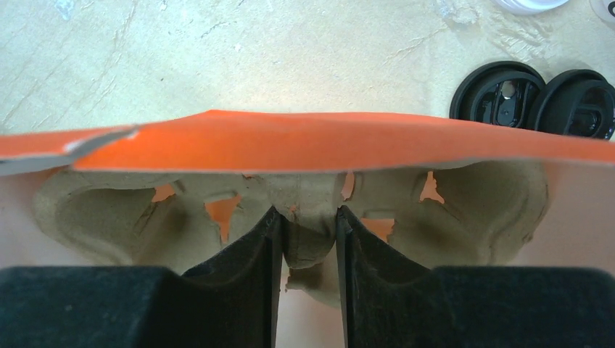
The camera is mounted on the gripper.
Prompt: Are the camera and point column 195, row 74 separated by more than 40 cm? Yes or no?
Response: No

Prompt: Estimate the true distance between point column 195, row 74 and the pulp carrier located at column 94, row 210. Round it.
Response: Roughly 19 cm

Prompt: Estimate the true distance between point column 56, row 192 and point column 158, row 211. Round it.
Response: Roughly 5 cm

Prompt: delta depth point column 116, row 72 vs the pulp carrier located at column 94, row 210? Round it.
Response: Roughly 15 cm

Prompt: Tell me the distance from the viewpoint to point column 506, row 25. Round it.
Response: Roughly 28 cm

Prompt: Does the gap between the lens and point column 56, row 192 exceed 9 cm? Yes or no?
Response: Yes

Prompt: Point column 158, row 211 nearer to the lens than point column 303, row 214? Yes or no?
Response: No

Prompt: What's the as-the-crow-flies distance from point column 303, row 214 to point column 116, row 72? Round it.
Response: Roughly 26 cm

